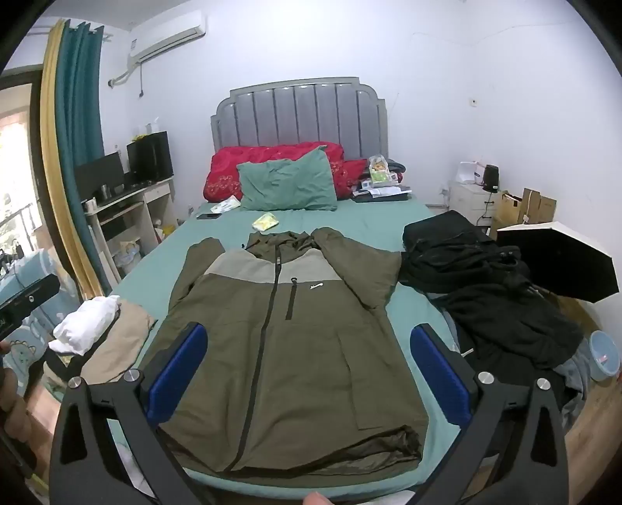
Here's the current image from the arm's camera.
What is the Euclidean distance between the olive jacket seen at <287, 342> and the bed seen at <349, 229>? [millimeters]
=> 651
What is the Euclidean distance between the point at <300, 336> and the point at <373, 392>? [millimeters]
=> 201
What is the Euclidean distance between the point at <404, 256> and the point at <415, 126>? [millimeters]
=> 1558
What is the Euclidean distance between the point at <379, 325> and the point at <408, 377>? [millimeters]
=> 150
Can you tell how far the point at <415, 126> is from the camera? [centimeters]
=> 167.6
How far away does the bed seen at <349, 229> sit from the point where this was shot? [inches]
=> 40.1
